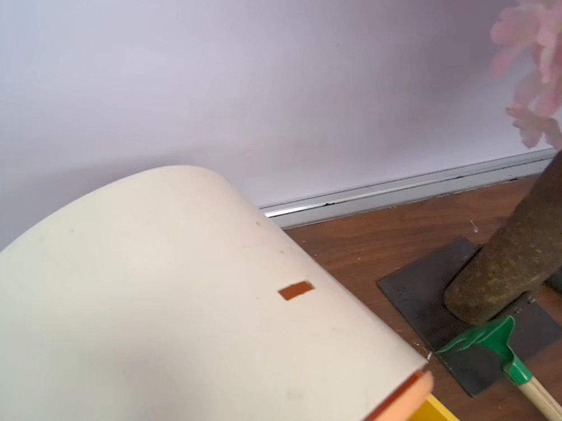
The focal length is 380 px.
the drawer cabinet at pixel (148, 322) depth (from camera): 15.0 cm.
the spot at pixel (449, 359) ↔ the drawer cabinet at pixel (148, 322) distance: 37.0 cm.
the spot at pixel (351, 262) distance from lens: 48.3 cm.
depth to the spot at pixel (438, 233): 52.6 cm.
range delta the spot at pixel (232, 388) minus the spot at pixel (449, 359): -28.6 cm.
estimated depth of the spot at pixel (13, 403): 13.9 cm.
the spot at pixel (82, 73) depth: 31.3 cm.
